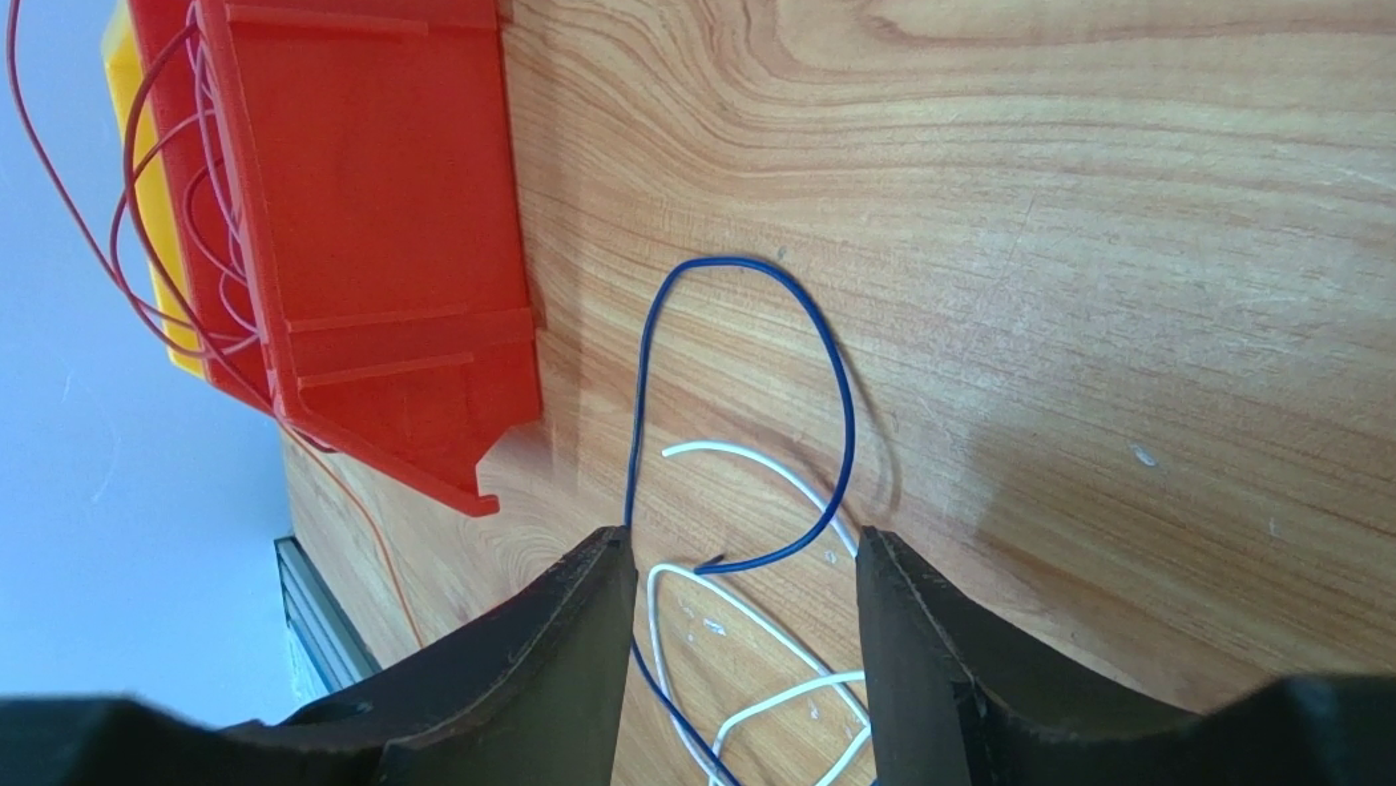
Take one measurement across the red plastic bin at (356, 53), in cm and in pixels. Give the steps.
Actual span ~ 7.7 cm
Opposite edges: (245, 254), (518, 221)
Apparent span = sqrt((518 - 245)**2 + (254 - 221)**2) = 275 px
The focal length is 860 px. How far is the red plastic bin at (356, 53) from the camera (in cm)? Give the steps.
Distance = focal length * actual span / apparent span = 860 * 7.7 / 275 = 24.1 cm
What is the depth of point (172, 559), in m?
0.68
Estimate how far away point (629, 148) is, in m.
0.21
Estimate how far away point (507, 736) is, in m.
0.07
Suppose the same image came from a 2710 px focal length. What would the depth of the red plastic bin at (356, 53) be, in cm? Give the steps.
Distance = focal length * actual span / apparent span = 2710 * 7.7 / 275 = 75.9 cm
